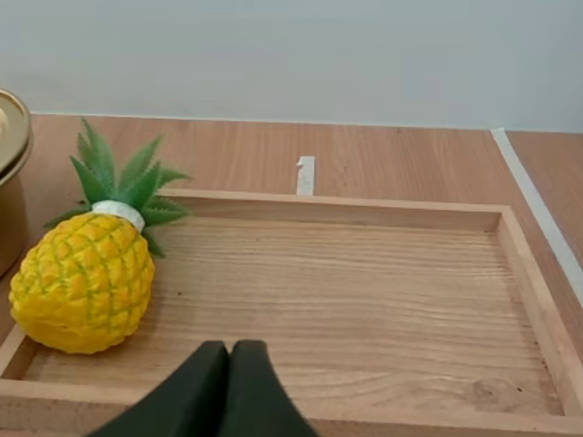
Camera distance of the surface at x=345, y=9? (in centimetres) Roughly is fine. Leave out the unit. 42
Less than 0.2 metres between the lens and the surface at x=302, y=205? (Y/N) N
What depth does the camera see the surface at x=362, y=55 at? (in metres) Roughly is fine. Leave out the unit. 0.44
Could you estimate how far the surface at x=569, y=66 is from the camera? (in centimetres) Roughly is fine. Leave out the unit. 44
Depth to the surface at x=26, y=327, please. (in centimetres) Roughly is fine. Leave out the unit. 24
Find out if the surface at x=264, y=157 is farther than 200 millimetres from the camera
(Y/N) Y
